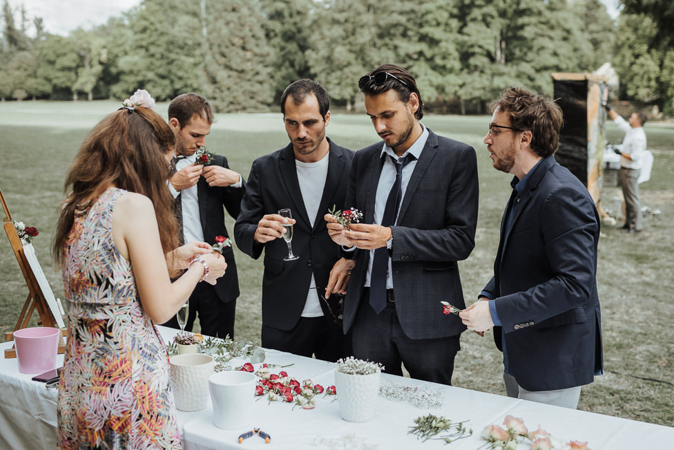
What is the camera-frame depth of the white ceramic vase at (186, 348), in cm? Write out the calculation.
Edge pixels: (177, 349), (198, 349)
Actual size across the line of sight ≈ 9.3 cm
Apparent size = 198 - 177 = 21 px
Focal length ≈ 570 px
Distance = focal length · actual size / apparent size = 570 · 9.3 / 21 = 252.4 cm
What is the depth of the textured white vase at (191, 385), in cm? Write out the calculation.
Edge pixels: (191, 353), (191, 411)
Actual size across the line of sight ≈ 21.0 cm
Apparent size = 411 - 353 = 58 px
Distance = focal length · actual size / apparent size = 570 · 21.0 / 58 = 206.4 cm
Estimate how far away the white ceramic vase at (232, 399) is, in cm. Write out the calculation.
Edge pixels: (232, 370), (232, 429)
Actual size across the line of sight ≈ 19.8 cm
Apparent size = 429 - 370 = 59 px
Distance = focal length · actual size / apparent size = 570 · 19.8 / 59 = 191.3 cm
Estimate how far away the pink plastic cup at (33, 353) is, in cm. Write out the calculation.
Edge pixels: (36, 327), (36, 374)
Actual size across the line of sight ≈ 21.0 cm
Apparent size = 374 - 327 = 47 px
Distance = focal length · actual size / apparent size = 570 · 21.0 / 47 = 254.7 cm
